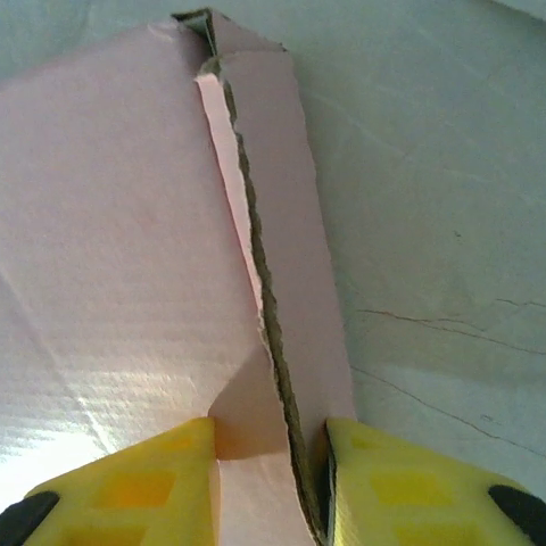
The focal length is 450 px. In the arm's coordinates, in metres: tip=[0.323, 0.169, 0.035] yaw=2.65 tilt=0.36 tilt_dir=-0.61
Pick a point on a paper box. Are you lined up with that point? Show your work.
Paper box: at (118, 275)
Going straight down, the gripper lands at: (271, 443)
Error right in the picture ≈ -0.029 m
Error up in the picture ≈ 0.035 m
Picture right, in the arm's axes = (cos(yaw), sin(yaw)) = (cos(2.65), sin(2.65)) = (-0.882, 0.472)
Picture up, in the arm's axes = (-sin(yaw), cos(yaw)) = (-0.472, -0.882)
Move = error right × picture right + error up × picture up = -0.029 × (-0.882, 0.472) + 0.035 × (-0.472, -0.882) = (0.009, -0.045) m
Goal = tip + move = (0.323, 0.169) + (0.009, -0.045) = (0.332, 0.124) m
Length of the move = √(0.009² + (-0.045)²) = 0.046 m
Lined up (within 0.02 m)? 0.046 ≥ 0.02, so no
